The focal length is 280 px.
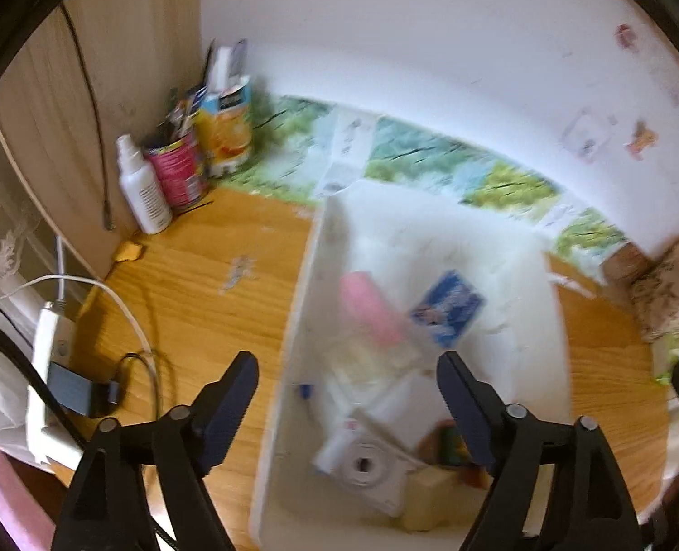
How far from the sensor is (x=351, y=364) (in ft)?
0.815

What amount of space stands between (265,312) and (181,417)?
0.208m

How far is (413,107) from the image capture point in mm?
303

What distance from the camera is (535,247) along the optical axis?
257 millimetres

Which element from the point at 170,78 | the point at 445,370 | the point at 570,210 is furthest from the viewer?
the point at 570,210

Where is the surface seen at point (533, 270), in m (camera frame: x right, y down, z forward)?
(0.218, -0.007, 0.257)

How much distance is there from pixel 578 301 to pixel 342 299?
0.402 meters

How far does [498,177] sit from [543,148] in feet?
0.290

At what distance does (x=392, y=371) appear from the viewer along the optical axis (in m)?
0.230

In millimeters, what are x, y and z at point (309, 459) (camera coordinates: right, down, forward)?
(-26, 156, 198)

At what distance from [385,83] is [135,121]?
30.5 cm

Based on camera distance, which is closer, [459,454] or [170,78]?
[459,454]

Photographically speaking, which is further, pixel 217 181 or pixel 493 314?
pixel 217 181

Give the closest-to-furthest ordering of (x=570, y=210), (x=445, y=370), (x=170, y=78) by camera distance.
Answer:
(x=445, y=370)
(x=170, y=78)
(x=570, y=210)

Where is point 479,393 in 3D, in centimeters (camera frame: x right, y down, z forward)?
(4.5, 3.8, 7.5)

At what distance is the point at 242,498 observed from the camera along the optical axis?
17.3 centimetres

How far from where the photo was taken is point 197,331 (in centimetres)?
24.9

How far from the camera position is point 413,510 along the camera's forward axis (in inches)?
6.11

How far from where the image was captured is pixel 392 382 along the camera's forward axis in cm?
22.1

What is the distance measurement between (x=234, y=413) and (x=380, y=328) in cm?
20.5

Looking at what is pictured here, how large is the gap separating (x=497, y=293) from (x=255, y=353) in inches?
11.51

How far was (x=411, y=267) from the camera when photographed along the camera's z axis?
0.317 metres

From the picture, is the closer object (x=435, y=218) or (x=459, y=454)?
(x=459, y=454)
